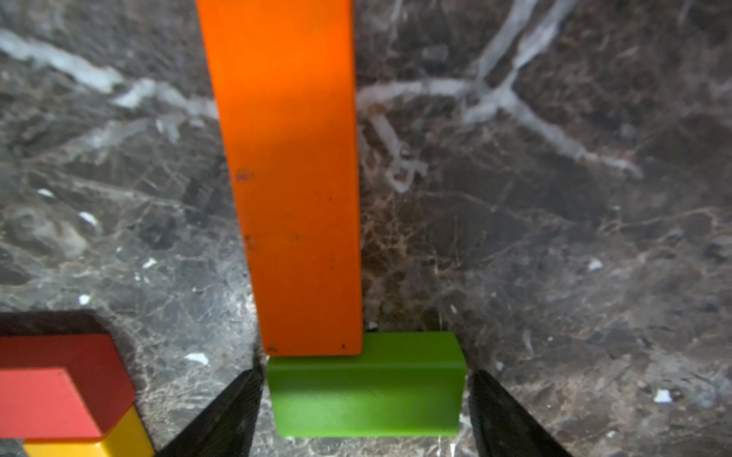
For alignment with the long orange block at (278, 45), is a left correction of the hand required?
Yes.
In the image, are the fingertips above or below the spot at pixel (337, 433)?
Above.
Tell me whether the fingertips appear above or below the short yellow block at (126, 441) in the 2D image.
Above.
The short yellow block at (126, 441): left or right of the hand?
Left.
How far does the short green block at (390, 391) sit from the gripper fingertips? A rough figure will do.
2 cm.
